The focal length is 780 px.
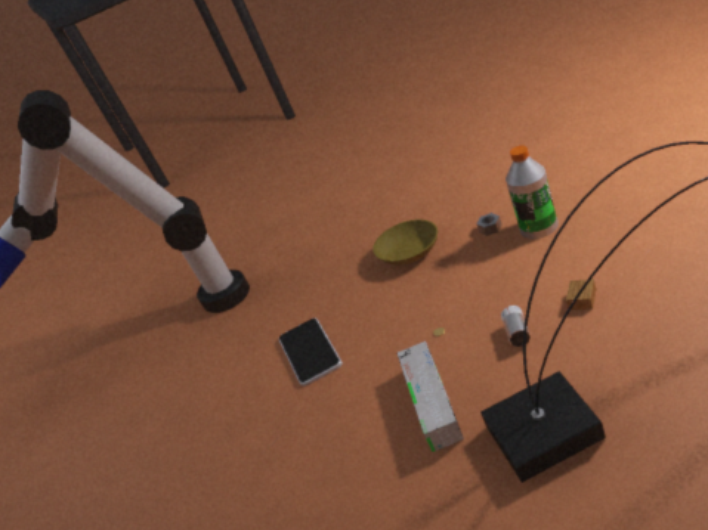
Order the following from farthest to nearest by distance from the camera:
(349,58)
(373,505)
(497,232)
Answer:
(349,58)
(497,232)
(373,505)

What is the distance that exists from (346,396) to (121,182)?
52.9 cm

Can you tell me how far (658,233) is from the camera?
4.038 feet

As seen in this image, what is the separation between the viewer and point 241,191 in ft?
6.30

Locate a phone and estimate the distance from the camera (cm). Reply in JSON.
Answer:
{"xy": [309, 352], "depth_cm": 130.6}

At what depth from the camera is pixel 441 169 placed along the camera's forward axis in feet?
5.46

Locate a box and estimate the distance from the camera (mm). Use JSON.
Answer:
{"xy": [429, 397], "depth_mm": 1072}

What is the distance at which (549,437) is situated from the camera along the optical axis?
3.095 feet

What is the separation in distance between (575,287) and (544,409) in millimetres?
260

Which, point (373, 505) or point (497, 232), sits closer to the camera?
point (373, 505)

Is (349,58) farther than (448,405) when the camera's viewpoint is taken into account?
Yes

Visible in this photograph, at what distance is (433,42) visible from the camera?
2.28 m

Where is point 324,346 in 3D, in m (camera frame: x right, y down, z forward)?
(-0.047, 0.134, 1.305)

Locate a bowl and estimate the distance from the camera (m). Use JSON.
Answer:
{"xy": [405, 242], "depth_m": 1.474}

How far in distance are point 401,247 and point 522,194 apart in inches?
10.79

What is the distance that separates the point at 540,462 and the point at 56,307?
3.951ft

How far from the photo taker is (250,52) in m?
2.80

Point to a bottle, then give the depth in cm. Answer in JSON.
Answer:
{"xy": [531, 195], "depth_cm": 129.1}

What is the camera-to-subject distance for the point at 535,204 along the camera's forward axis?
1.30 metres

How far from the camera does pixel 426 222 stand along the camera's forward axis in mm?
1457

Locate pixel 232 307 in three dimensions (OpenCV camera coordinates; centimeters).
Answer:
(-22.5, 8.2, 151.5)
